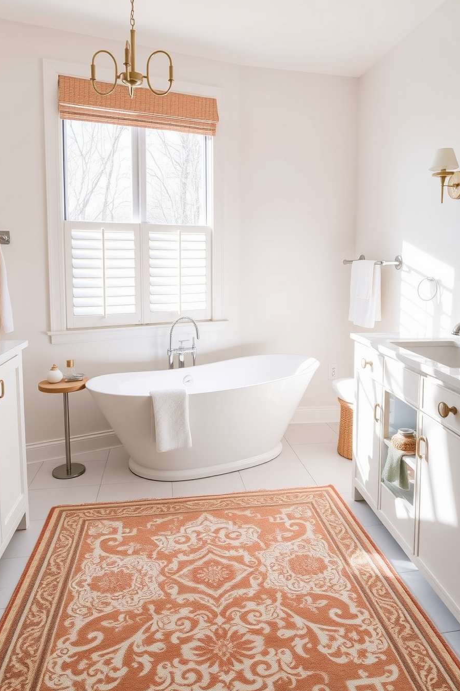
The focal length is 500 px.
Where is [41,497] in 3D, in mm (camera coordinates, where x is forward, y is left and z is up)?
(2830, 1061, -851)

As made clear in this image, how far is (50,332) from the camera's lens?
3.24 meters

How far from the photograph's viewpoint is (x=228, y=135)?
143 inches

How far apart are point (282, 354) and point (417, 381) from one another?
1791 mm

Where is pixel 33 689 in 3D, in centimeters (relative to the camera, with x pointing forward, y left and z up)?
(156, 60, -105)

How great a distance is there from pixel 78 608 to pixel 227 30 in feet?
10.6

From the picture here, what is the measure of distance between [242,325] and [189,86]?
1754 millimetres

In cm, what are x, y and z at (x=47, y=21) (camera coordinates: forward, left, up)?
(296, 110, 195)

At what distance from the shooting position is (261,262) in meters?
3.85

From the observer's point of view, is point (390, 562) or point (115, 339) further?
point (115, 339)

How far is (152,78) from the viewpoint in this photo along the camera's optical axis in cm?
327

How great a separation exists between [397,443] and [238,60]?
289 centimetres

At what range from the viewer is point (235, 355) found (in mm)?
3881

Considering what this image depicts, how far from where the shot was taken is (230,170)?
12.0 ft

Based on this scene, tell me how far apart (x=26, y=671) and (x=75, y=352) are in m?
2.03

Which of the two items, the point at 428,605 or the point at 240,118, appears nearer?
the point at 428,605

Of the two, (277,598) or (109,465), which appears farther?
(109,465)

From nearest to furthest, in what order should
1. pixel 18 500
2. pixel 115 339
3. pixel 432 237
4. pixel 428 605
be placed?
1. pixel 428 605
2. pixel 18 500
3. pixel 432 237
4. pixel 115 339

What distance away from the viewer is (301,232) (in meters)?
3.88

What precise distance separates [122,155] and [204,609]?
2800 mm

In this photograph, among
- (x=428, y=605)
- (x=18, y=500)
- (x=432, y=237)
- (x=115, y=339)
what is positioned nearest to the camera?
(x=428, y=605)

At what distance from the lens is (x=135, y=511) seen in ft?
8.68

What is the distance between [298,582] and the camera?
205cm
